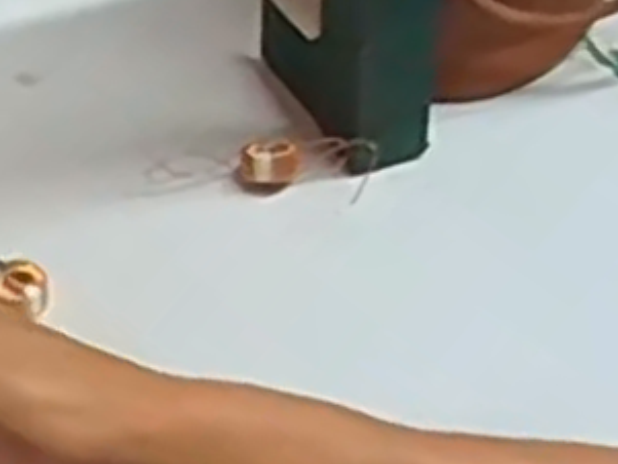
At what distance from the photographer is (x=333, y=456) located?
1.137 feet

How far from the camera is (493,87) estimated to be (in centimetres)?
69.1

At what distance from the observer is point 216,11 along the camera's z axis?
720mm

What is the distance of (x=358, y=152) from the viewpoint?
60.6 cm

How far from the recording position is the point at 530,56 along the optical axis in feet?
2.20

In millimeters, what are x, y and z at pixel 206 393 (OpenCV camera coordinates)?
(-26, 41, 347)

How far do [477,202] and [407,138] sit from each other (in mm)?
51

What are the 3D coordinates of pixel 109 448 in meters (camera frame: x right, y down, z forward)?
(-0.047, 0.051, 0.329)

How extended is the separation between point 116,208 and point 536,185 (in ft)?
0.62

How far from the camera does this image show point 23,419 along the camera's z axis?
323 millimetres

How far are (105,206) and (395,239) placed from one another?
5.13 inches

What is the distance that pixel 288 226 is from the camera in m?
0.60

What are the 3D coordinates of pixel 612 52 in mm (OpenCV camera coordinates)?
(160, -95, 708)

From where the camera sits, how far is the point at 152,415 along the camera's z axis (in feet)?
1.10

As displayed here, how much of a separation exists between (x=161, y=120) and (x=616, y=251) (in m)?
0.21

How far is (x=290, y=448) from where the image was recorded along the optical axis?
344mm
